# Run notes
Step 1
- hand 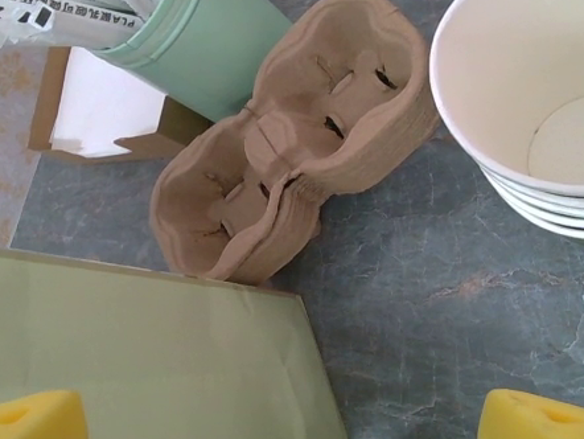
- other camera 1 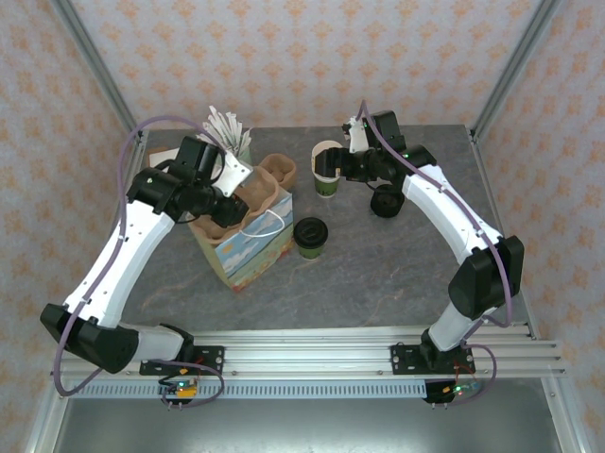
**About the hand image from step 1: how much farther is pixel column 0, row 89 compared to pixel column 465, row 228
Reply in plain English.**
32.4 centimeters.

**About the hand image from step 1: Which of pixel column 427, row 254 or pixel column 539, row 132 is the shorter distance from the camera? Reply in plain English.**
Pixel column 539, row 132 sits closer.

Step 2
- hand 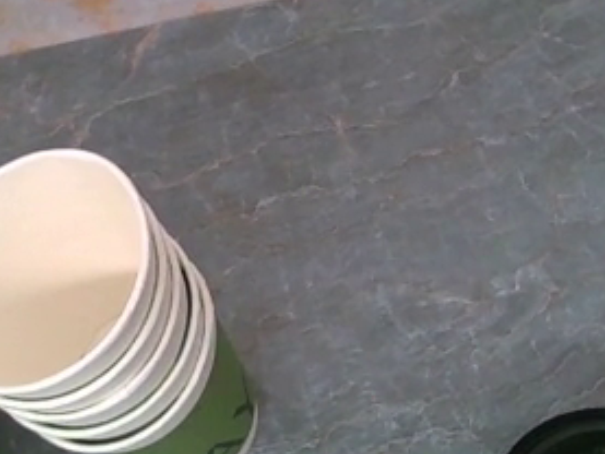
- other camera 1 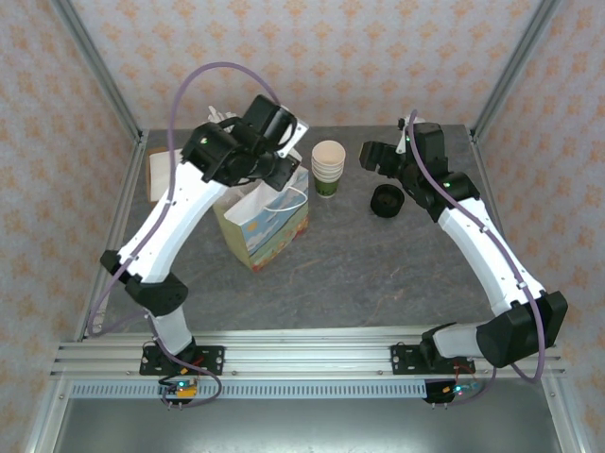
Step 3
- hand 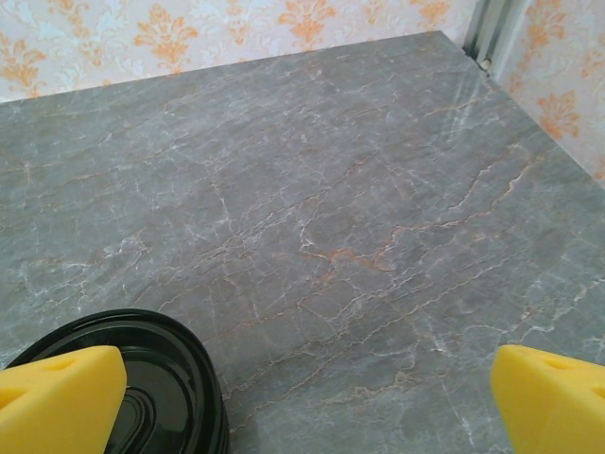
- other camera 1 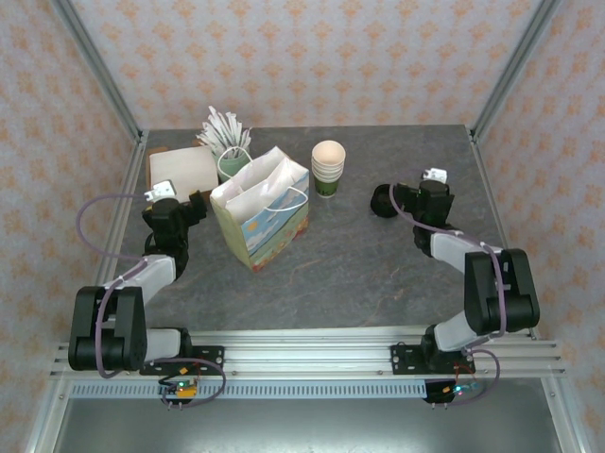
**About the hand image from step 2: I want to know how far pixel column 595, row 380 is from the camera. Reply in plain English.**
It's about 38.7 centimeters away.

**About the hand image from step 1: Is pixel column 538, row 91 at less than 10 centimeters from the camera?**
no

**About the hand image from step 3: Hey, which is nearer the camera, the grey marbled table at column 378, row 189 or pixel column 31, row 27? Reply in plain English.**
The grey marbled table at column 378, row 189 is in front.

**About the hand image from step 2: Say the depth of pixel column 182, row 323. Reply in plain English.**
Maybe 29.1 centimeters.

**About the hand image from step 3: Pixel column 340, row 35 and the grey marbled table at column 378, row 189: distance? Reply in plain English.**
That's roughly 21.9 centimeters.

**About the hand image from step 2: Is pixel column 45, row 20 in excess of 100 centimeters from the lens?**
no

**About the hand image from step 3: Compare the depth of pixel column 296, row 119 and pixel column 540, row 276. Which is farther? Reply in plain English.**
Pixel column 296, row 119, it's more distant.

